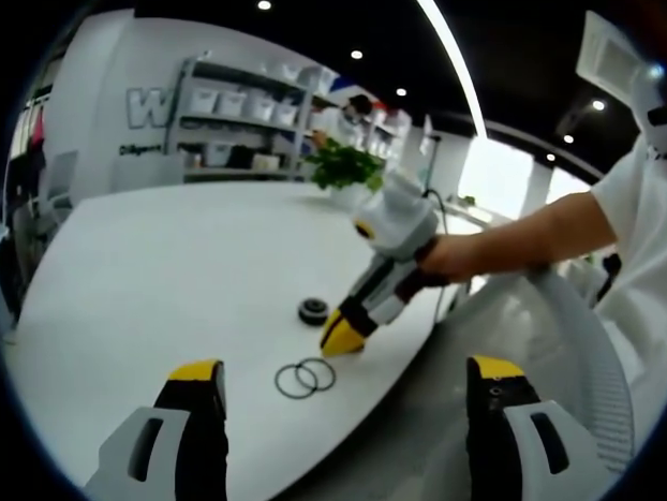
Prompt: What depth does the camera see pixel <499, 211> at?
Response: approximately 402.8 centimetres

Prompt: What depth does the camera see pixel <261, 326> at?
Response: approximately 27.3 centimetres

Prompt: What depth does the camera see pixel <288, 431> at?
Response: approximately 15.3 centimetres

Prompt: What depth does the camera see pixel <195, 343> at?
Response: approximately 21.6 centimetres

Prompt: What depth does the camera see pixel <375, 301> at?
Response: approximately 20.8 centimetres

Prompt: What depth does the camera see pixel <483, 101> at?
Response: approximately 304.8 centimetres

